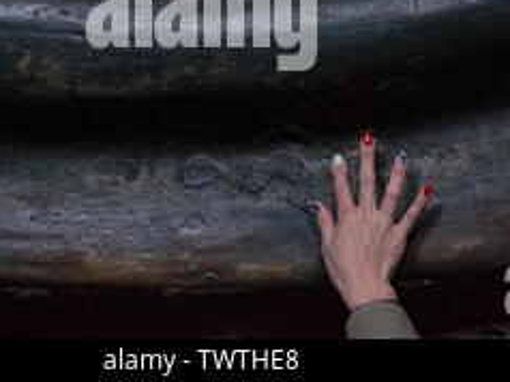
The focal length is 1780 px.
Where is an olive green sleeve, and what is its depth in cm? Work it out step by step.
Location: (380, 322)
Edge pixels: (348, 320), (412, 322)
Span in the image = √((412 - 348)² + (322 - 320)²) = 64 px
Physical span ≈ 7.0 cm
Distance = focal length × physical span / span in the image = 1780 × 7.0 / 64 = 194.7 cm
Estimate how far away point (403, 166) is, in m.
2.01
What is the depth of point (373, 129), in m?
2.05
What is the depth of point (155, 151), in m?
2.05
